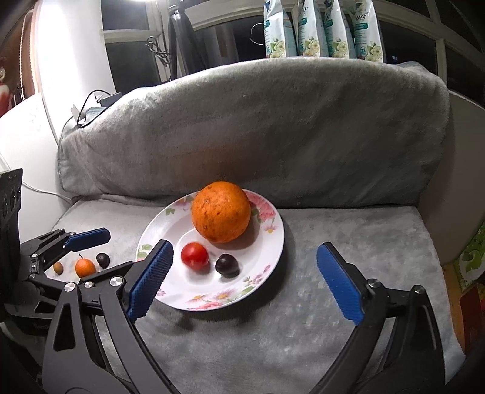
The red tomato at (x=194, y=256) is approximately 3.1 cm in width.
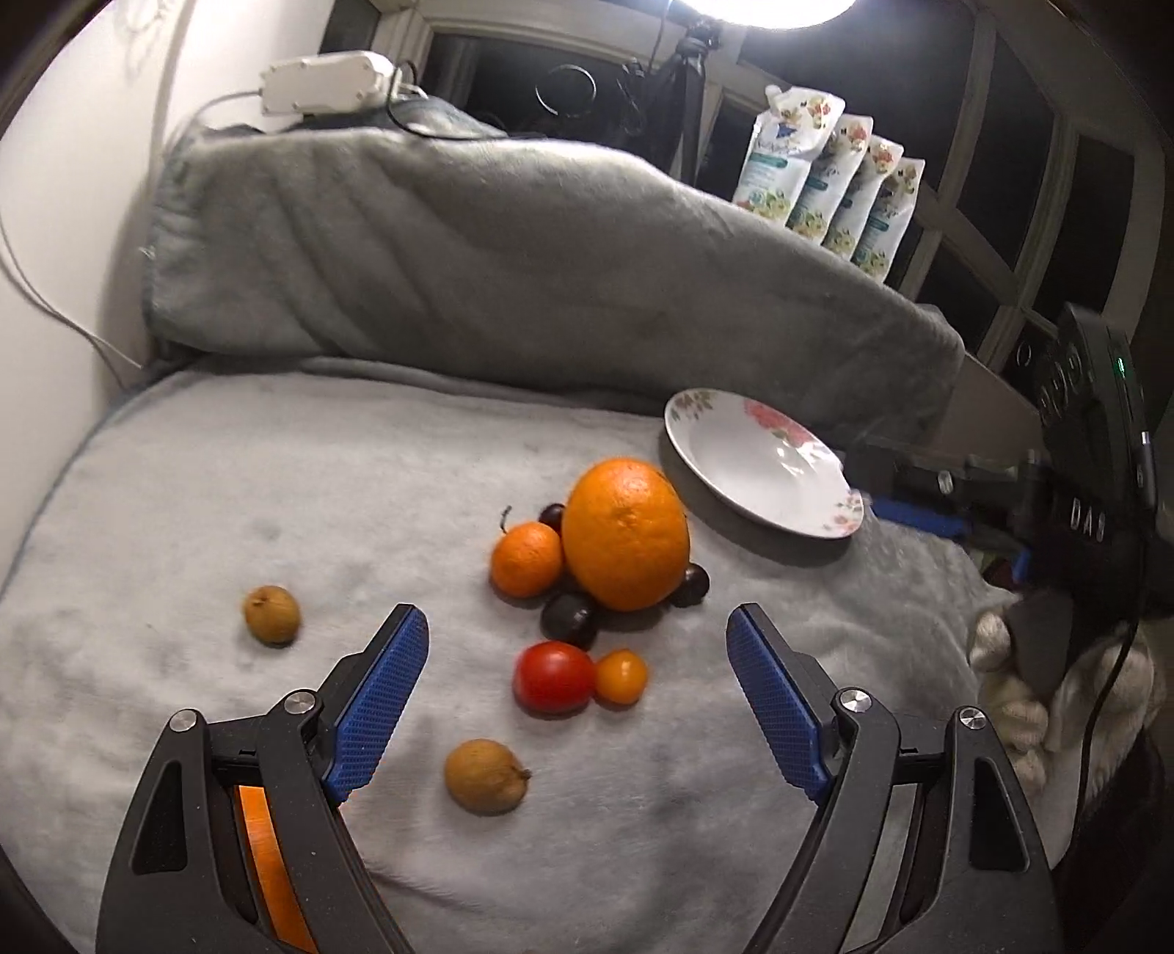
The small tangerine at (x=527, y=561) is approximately 3.4 cm in width.
